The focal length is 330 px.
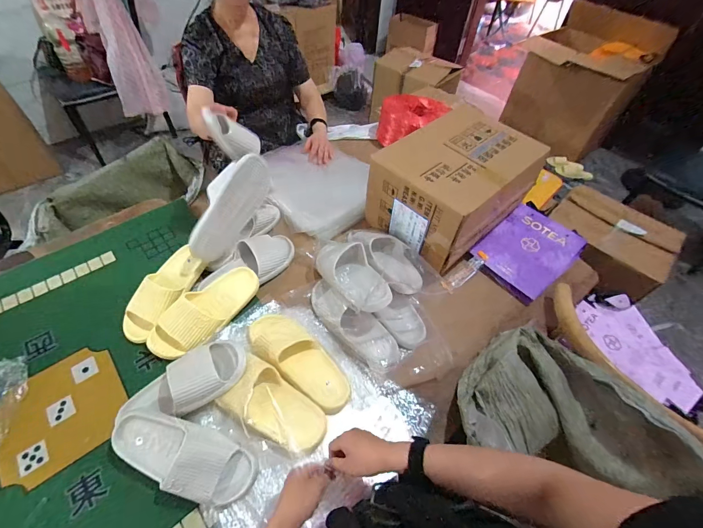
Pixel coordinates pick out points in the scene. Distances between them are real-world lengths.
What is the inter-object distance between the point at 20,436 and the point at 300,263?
62.4cm

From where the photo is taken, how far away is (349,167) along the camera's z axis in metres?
1.06

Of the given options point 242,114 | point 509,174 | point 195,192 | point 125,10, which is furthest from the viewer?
point 125,10

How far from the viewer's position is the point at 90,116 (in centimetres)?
172.4

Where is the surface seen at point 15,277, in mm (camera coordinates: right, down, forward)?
(-787, 32, 771)

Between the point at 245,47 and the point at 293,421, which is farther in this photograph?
the point at 245,47

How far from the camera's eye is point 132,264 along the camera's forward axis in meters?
0.82

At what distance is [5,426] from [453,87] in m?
1.99

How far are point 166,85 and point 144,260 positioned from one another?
145.1 cm

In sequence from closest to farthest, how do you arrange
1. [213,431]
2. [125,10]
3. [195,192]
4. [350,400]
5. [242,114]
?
1. [213,431]
2. [350,400]
3. [195,192]
4. [242,114]
5. [125,10]

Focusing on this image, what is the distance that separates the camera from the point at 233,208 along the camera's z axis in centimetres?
76.0

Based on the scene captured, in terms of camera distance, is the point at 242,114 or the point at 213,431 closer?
the point at 213,431

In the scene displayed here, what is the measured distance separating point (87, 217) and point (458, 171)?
1.06 m

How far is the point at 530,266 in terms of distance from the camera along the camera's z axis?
0.84m

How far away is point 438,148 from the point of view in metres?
0.81

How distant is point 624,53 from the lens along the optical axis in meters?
1.59

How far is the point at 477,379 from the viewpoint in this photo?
0.71m

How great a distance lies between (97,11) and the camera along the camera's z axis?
148.8 centimetres

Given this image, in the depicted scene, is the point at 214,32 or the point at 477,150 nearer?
the point at 477,150

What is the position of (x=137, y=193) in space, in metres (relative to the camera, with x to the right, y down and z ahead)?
(-0.694, -0.229, 1.065)

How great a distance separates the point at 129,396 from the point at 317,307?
16.27 inches

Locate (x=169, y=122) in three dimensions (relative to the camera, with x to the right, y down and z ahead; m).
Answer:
(-1.060, -0.826, 1.920)

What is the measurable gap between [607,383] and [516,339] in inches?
6.81
